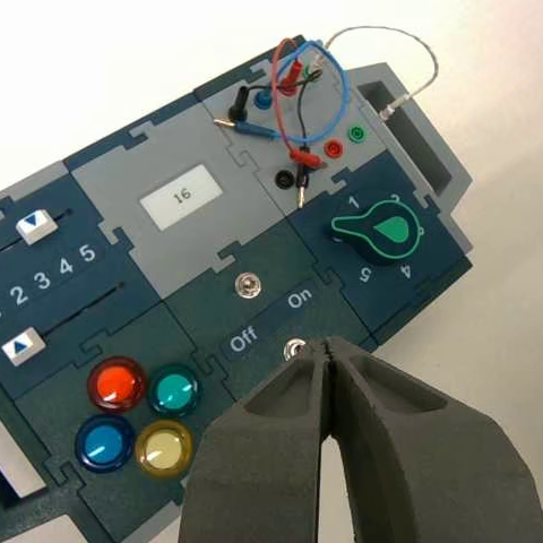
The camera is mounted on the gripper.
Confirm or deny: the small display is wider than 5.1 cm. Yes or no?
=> No
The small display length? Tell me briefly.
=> It comes to about 4.8 cm.
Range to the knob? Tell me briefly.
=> 33.2 cm, roughly.
